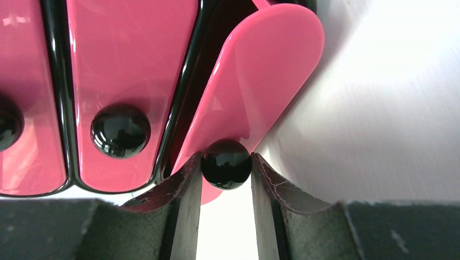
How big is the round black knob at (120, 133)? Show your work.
True size ≈ 2.9 cm
Endpoints: (120, 104), (120, 157)
Size in pixels = 157 - 104 = 53 px
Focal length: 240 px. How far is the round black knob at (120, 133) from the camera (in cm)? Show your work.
Distance from the camera = focal length * true size / size in pixels = 240 * 2.9 / 53 = 13.1 cm
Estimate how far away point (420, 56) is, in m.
0.084
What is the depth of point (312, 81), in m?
0.130
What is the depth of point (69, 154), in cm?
15.2
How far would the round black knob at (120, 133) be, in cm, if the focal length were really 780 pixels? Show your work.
Distance from the camera = focal length * true size / size in pixels = 780 * 2.9 / 53 = 42.7 cm
